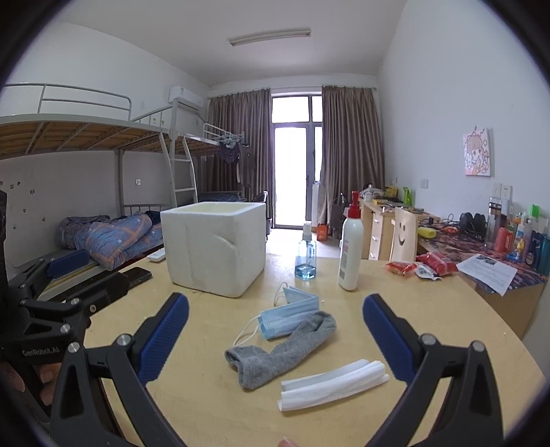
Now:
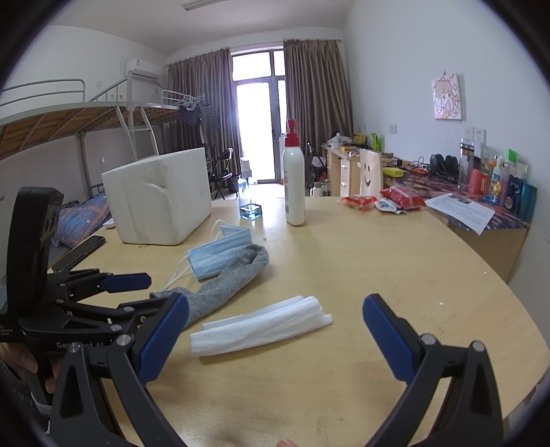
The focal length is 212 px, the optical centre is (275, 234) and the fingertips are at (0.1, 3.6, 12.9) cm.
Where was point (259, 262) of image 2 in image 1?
[328, 329]
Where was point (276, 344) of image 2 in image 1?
[346, 399]
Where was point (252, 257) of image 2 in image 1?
[319, 322]
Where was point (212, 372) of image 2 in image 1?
[293, 423]
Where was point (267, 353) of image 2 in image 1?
[339, 406]
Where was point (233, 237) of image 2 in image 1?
[303, 303]
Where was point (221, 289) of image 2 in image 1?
[297, 352]
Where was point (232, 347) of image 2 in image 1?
[315, 403]
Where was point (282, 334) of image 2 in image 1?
[354, 391]
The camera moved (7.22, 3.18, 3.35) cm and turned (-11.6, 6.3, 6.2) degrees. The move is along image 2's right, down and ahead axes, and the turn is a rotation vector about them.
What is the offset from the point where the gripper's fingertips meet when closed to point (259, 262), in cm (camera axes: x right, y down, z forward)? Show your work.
Match in image 1: (328, 329)
Lens distortion: too large to triangulate
Depth ≈ 25.3 cm
Right of the camera = (x - centre x) · depth / focal length = (259 - 275) · 25.3 / 212 = -1.9 cm
Down from the camera = (y - centre y) · depth / focal length = (262 - 234) · 25.3 / 212 = 3.3 cm
Offset = (right, down, depth) - fingertips = (-1.9, 3.3, 25.3) - (0.1, 3.6, 12.9) = (-2.0, -0.3, 12.4) cm
Is that point where the fingertips would close? no
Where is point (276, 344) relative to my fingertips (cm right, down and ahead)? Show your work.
Match in image 1: (346, 399)
Lens distortion: too large to triangulate
Depth ≈ 17.4 cm
Right of the camera ≈ 0.1 cm
Down from the camera ≈ 10.1 cm
Offset = (right, down, depth) - fingertips = (0.1, 10.1, 17.4) - (0.1, 3.6, 12.9) = (0.0, 6.5, 4.5) cm
Is that point where the fingertips would close? no
